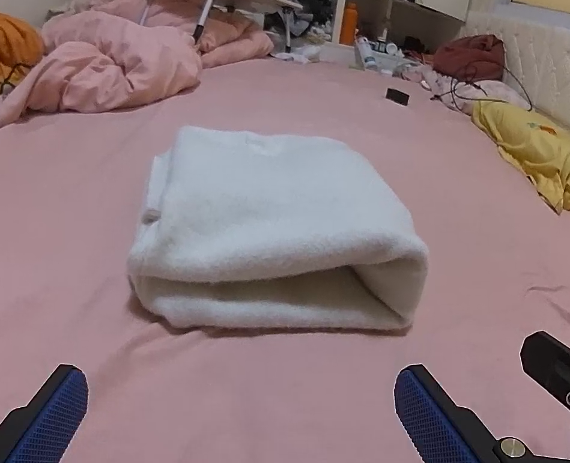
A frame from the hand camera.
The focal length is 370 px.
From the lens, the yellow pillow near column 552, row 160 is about 63.9 cm away.
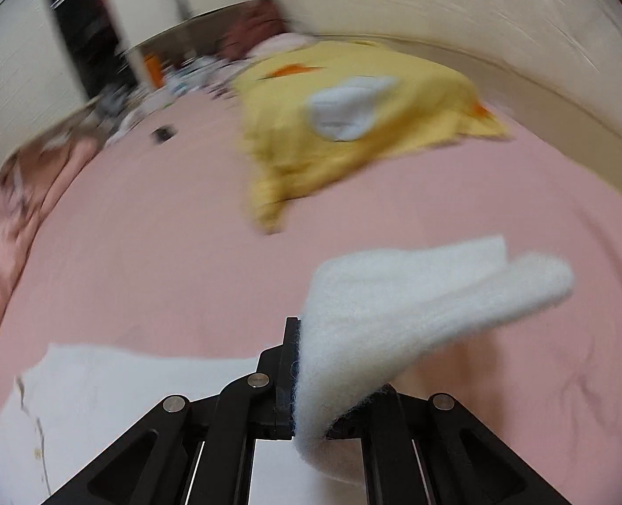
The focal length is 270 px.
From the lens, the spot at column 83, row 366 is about 22.1 cm away.
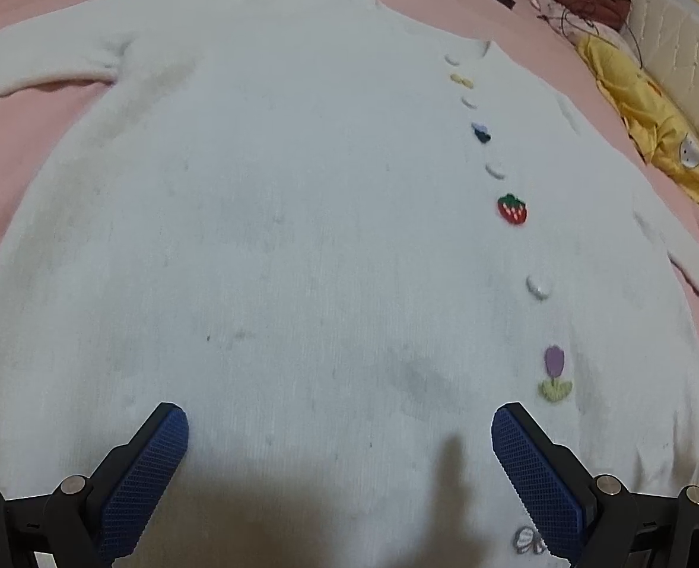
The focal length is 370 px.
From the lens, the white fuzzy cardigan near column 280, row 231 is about 15.6 cm away.
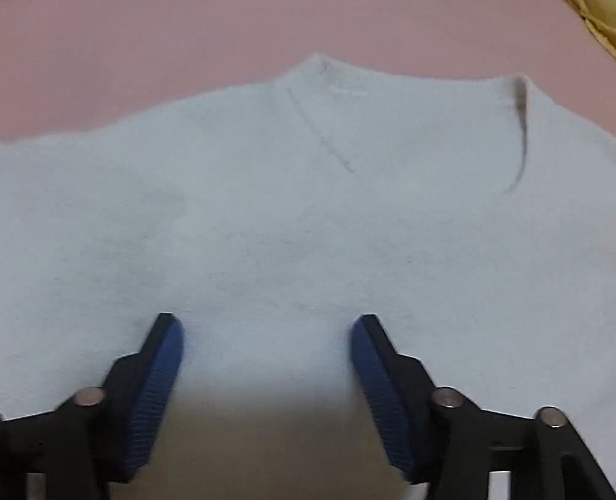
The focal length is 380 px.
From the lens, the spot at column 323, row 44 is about 22.4 cm away.
